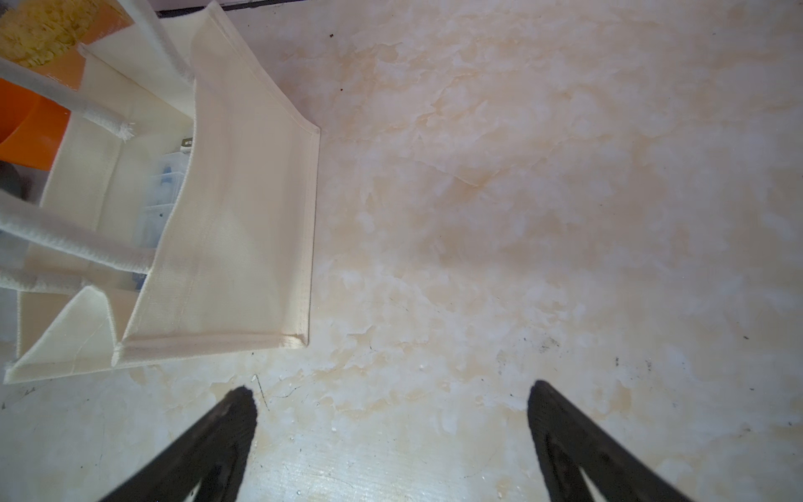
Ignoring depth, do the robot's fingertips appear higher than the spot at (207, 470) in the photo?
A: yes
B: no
A
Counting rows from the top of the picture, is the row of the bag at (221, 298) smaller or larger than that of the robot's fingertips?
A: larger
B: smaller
B
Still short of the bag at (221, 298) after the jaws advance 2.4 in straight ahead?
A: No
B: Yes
B
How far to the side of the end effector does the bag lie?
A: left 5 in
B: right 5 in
A
